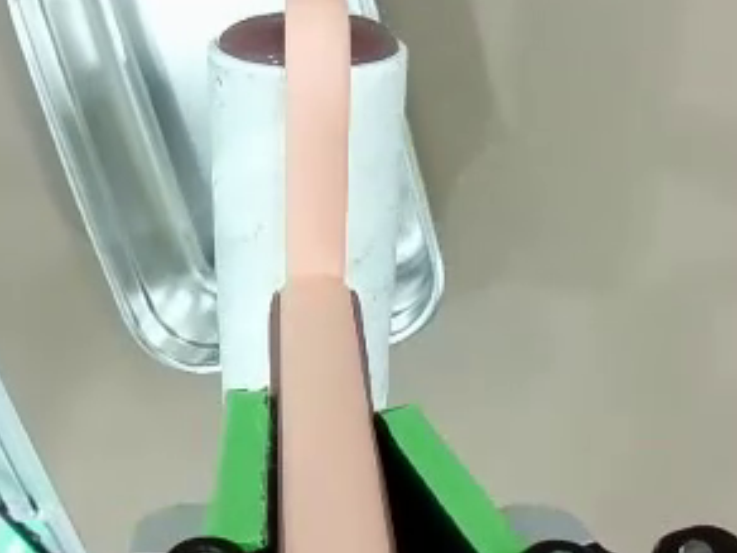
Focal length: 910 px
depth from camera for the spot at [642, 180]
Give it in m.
approx. 0.353 metres
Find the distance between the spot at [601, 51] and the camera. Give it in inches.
approx. 13.2 inches
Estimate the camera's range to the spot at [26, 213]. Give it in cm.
approx. 40.0 centimetres
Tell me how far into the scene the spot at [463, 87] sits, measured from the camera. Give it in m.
approx. 0.349 metres
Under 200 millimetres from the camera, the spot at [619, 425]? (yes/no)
no
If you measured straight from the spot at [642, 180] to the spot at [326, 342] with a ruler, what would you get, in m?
approx. 0.237 metres
